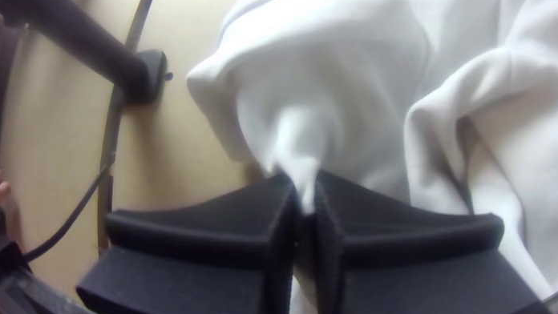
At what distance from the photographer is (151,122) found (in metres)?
0.18

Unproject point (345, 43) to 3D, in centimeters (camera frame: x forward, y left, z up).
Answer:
(11.0, -2.9, 4.9)

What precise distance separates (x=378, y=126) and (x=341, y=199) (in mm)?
63

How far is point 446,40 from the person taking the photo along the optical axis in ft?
0.38

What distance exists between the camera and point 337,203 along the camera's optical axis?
0.215ft

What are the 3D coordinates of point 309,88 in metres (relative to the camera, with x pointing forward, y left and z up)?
(0.115, -0.013, 0.029)

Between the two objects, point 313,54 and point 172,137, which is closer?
point 313,54

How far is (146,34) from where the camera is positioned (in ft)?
0.67

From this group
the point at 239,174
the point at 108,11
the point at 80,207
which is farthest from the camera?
the point at 108,11

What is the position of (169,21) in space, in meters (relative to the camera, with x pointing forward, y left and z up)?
(0.201, 0.097, 0.110)

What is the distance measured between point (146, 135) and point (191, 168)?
0.05m

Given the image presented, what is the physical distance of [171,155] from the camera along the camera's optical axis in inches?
6.88

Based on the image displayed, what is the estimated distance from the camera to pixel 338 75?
4.49 inches

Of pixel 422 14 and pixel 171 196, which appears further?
pixel 171 196

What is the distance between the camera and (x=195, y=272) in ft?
0.14

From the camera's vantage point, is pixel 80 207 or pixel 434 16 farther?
pixel 80 207

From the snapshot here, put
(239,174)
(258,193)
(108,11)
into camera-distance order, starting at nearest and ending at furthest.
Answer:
1. (258,193)
2. (239,174)
3. (108,11)

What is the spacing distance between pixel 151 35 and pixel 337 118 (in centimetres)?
18.2

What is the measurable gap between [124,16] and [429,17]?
0.27m

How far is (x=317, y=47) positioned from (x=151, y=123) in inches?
5.29

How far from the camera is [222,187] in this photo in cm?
16.2

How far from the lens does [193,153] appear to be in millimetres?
171
